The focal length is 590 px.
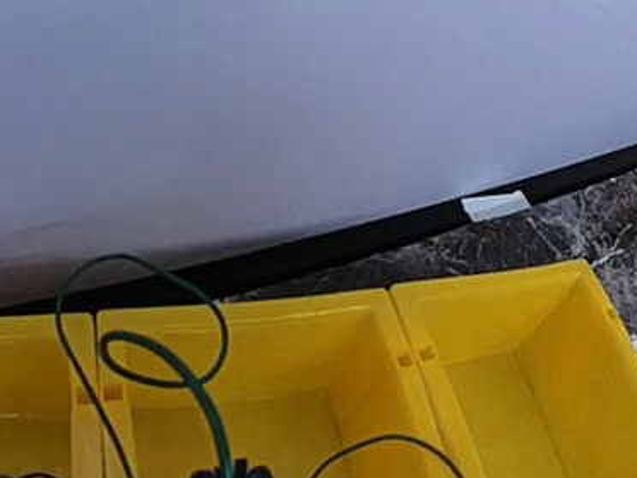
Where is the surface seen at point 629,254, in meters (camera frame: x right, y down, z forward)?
(0.247, 0.017, 0.425)

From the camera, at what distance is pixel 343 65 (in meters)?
0.284

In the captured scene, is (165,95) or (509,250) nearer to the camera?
(165,95)

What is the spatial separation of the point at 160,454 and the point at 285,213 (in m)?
0.164

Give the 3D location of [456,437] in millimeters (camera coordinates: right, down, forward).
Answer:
(53, 74, 209)

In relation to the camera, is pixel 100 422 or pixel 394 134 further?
pixel 394 134

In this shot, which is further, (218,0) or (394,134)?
(394,134)

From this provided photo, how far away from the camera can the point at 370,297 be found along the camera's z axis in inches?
9.60

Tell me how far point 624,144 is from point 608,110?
0.333ft

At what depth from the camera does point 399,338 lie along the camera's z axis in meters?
0.234

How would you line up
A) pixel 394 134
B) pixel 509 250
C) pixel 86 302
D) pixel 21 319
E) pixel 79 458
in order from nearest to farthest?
pixel 79 458 < pixel 21 319 < pixel 86 302 < pixel 394 134 < pixel 509 250

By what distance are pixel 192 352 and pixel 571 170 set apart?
1.344 ft

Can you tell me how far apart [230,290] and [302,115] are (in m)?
0.113

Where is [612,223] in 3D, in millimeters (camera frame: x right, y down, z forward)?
(241, -8, 443)

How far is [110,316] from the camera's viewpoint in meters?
0.208

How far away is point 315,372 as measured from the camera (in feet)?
0.903

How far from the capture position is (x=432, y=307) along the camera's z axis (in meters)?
0.256

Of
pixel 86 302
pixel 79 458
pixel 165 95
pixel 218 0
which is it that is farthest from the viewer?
pixel 86 302

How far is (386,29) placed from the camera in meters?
0.279

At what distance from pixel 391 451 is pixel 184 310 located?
0.333 feet

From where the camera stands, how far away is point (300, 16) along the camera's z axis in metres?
0.248

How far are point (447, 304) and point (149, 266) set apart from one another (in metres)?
0.173

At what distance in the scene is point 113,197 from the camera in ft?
0.909
